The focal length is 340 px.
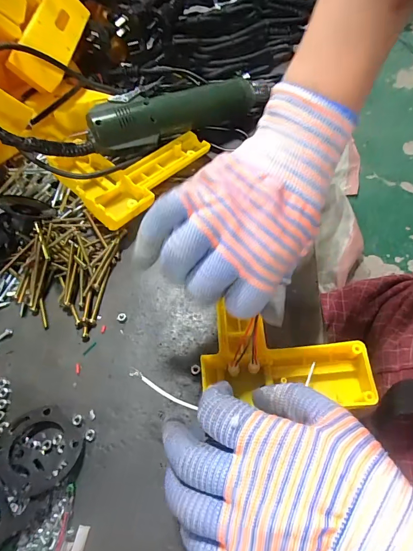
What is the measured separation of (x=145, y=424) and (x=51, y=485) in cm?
6.7

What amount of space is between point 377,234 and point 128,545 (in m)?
1.239

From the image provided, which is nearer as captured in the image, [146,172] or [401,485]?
[401,485]

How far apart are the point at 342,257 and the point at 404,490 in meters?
1.030

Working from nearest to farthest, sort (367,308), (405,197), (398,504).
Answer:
(398,504) < (367,308) < (405,197)

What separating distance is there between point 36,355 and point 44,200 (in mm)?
164

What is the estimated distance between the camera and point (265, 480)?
0.165m

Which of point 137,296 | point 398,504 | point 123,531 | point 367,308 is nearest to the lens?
point 398,504

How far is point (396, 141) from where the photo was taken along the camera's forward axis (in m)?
1.467

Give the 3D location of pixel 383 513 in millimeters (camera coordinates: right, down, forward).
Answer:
(80, 108, 150)

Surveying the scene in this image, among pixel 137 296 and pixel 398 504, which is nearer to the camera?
pixel 398 504

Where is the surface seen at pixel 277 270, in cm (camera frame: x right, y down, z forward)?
(4.3, -0.3, 20.3)

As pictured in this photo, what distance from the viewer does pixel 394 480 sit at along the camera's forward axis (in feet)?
0.530

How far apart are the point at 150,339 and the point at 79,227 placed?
14.2 centimetres

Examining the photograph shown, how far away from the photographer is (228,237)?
0.198 meters

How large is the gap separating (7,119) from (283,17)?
15.48 inches

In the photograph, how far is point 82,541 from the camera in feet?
0.706

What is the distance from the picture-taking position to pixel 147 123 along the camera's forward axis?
357 millimetres

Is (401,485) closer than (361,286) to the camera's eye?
Yes

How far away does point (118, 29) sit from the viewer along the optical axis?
0.434 meters

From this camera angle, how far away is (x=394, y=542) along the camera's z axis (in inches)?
5.70

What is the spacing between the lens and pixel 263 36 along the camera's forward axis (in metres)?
0.466

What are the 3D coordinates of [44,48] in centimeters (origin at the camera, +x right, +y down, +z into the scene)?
(-15.7, -22.1, 34.4)
